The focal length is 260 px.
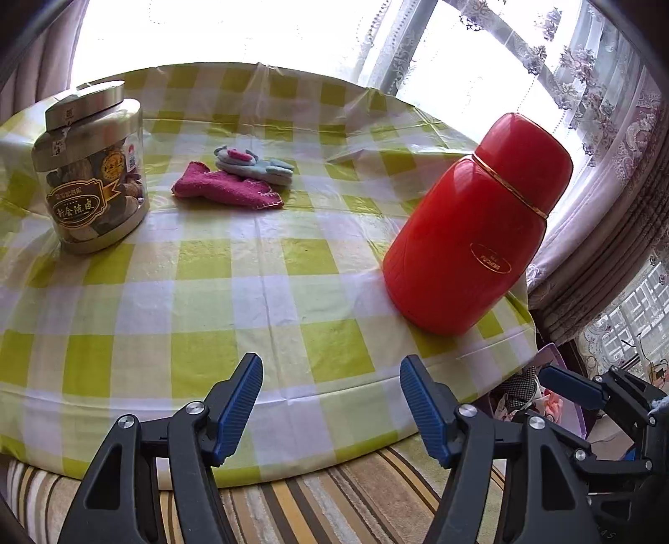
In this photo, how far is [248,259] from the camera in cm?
25.3

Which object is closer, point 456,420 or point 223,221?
point 456,420

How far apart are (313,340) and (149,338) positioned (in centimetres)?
14.2

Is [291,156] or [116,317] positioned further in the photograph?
[291,156]

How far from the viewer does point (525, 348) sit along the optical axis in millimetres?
299

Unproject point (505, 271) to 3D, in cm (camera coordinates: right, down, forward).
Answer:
(15.0, -1.5, 18.3)

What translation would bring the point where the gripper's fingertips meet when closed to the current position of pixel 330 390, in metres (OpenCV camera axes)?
(0.001, 0.046, 0.064)

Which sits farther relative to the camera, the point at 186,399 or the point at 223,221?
the point at 223,221

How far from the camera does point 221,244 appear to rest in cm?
25.6

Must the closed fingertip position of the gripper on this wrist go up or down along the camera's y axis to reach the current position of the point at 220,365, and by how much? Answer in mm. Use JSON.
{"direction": "down", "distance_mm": 24}

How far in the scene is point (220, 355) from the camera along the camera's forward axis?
0.185 meters

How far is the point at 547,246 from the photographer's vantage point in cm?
87.0

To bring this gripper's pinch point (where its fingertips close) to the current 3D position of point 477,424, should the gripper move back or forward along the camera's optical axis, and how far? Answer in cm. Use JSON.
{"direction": "back", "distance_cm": 6.6}

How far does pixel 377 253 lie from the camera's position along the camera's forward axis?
0.320 metres

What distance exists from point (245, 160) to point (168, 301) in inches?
8.95

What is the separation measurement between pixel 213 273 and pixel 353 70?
56.6cm

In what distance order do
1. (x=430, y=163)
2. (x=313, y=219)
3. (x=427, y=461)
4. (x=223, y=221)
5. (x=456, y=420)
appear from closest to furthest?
(x=456, y=420)
(x=427, y=461)
(x=223, y=221)
(x=313, y=219)
(x=430, y=163)

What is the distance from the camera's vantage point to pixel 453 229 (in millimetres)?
192

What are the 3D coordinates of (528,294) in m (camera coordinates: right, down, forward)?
(0.980, 0.029, 0.995)

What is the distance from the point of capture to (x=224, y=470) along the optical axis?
13.3 cm

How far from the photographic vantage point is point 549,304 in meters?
1.321

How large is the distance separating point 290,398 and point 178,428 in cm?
12.7

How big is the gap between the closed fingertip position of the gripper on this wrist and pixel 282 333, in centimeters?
9.3

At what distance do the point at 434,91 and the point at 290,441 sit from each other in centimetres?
82.0

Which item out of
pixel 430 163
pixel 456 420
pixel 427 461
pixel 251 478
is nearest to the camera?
pixel 456 420

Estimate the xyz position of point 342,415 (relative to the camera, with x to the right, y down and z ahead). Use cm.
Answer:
(1.0, 9.9, 18.4)

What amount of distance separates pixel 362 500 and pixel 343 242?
0.271m
